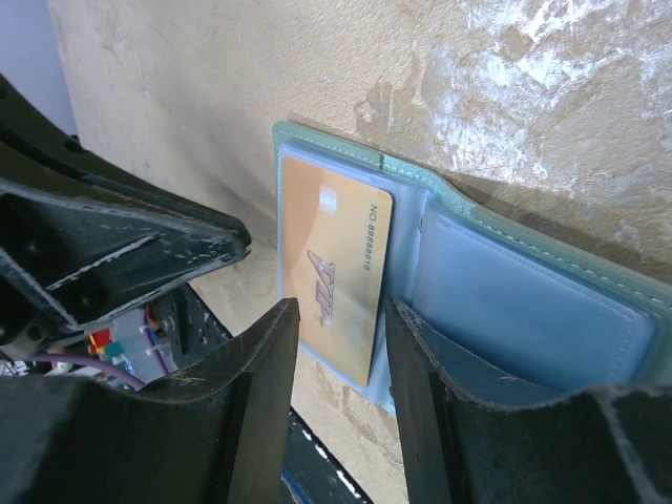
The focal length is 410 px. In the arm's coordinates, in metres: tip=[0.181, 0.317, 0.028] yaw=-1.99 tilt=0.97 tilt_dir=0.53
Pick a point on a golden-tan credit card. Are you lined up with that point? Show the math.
Golden-tan credit card: pixel (337, 217)
Going straight down, the gripper lands at: (357, 301)
Error right in the picture ≈ -0.008 m
Error up in the picture ≈ 0.031 m
Picture right, in the arm's axes = (cos(yaw), sin(yaw)) = (cos(-1.99), sin(-1.99)) = (-0.407, -0.913)
Picture up, in the arm's axes = (-sin(yaw), cos(yaw)) = (0.913, -0.407)
Move = error right × picture right + error up × picture up = -0.008 × (-0.407, -0.913) + 0.031 × (0.913, -0.407) = (0.032, -0.005) m
New position = tip + move = (0.181, 0.317) + (0.032, -0.005) = (0.213, 0.312) m
Length of the move = √(0.032² + (-0.005)²) = 0.032 m
Lined up (within 0.02 m)? 0.032 ≥ 0.02, so no
